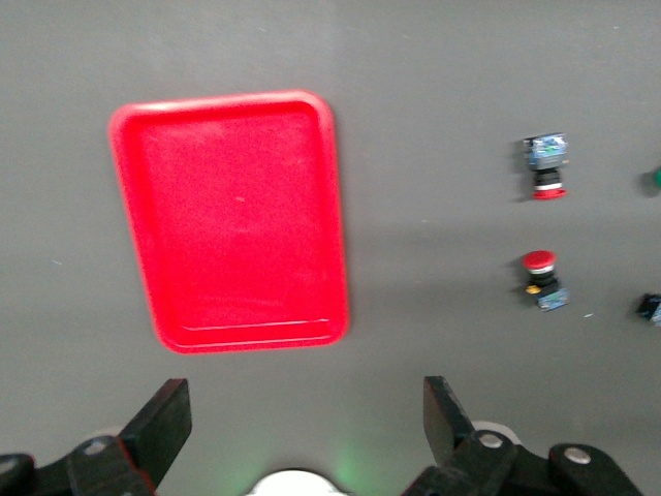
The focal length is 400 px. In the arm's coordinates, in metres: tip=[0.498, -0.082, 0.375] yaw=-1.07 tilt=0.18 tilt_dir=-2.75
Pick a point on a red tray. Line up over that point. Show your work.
Red tray: at (228, 178)
Going straight down, the gripper lands at: (331, 224)
Error right in the image ≈ -0.131 m
Error up in the image ≈ 0.061 m
Image right, in the arm's axes = (cos(yaw), sin(yaw)) = (cos(-1.07), sin(-1.07)) = (0.480, -0.877)
Image up, in the arm's axes = (-sin(yaw), cos(yaw)) = (0.877, 0.480)
Move = error right · image right + error up · image up = -0.131 · (0.480, -0.877) + 0.061 · (0.877, 0.480) = (-0.009, 0.144) m
Target = tip + move = (0.498, -0.082) + (-0.009, 0.144) = (0.489, 0.062) m
Distance to move = √((-0.009)² + 0.144²) = 0.144 m
Lined up before the move (within 0.02 m)? 0.144 ≥ 0.02, so no
